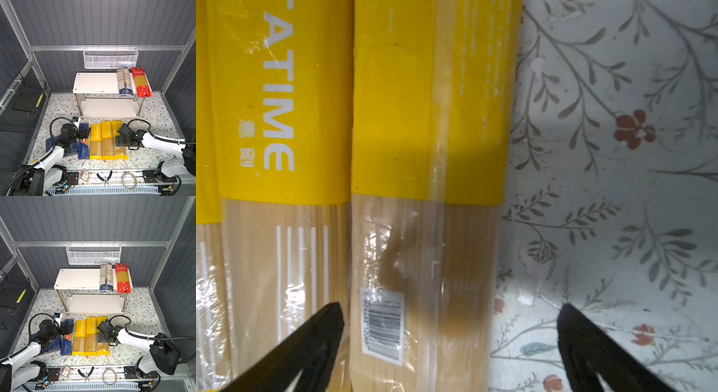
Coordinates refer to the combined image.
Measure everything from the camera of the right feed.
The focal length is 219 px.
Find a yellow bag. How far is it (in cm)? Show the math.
Pixel: (418, 118)
Edges: (352, 193), (503, 197)
Span in the image = sqrt((503 - 352)^2 + (197 - 193)^2) = 151 px
True span: about 7.4 cm
Depth = focal length * true span / span in the image = 219 * 7.4 / 151 = 10.7 cm
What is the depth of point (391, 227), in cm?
10.9
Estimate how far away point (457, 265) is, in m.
0.104
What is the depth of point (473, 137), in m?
0.098
